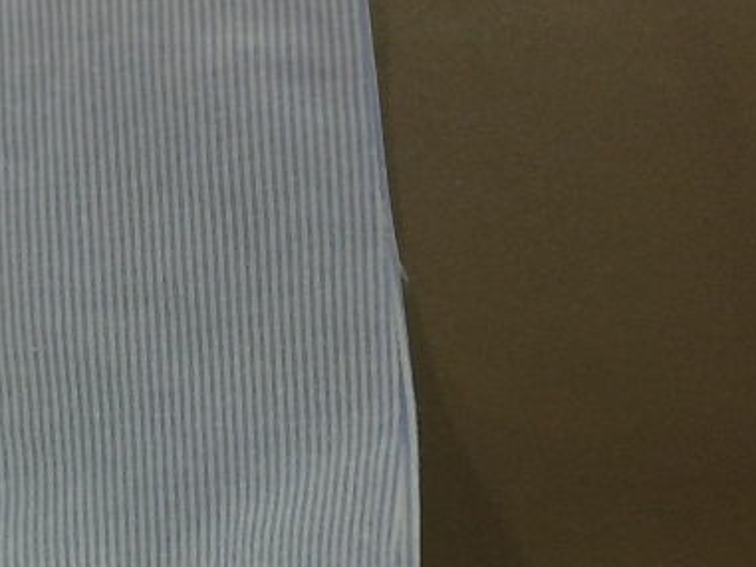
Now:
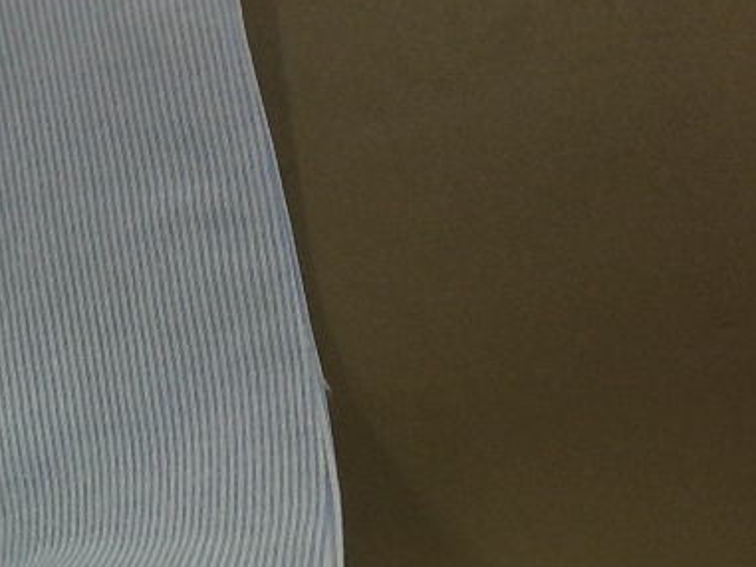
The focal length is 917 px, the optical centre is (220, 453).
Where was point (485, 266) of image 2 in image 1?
[599, 148]
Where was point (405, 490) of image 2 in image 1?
[487, 402]
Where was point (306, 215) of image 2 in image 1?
[396, 74]
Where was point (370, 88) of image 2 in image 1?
out of view
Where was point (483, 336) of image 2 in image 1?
[591, 228]
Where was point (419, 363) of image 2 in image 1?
[515, 255]
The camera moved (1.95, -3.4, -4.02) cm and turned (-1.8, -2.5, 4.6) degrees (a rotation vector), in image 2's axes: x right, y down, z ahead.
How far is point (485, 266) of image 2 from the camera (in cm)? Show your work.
Match in image 1: (599, 148)
Lens distortion: small
With the camera's turn undone = (599, 148) rotated by (1.8, 2.5, -4.6) degrees = (624, 77)
Disparity in y = 77 − 266 = -189 px
Pixels from centre = 77 − 453 = -376 px
Depth = (focal length × move down − pixels from centre × move ahead) ÷ disparity = (917 × (-3.4) − (-376) × (-4.02)) ÷ (-189) = (-3117.8 − 1511.52) ÷ (-189) = -4629.32 ÷ (-189) = 24.5 cm
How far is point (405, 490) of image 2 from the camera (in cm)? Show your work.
Match in image 1: (487, 402)
Lens distortion: small
With the camera's turn undone = (487, 402) rotated by (1.8, 2.5, -4.6) degrees = (525, 349)
Disparity in y = 349 − 490 = -141 px
Pixels from centre = 349 − 453 = -104 px
Depth = (focal length × move down − pixels from centre × move ahead) ÷ disparity = (917 × (-3.4) − (-104) × (-4.02)) ÷ (-141) = (-3117.8 − 418.08) ÷ (-141) = -3535.88 ÷ (-141) = 25.1 cm
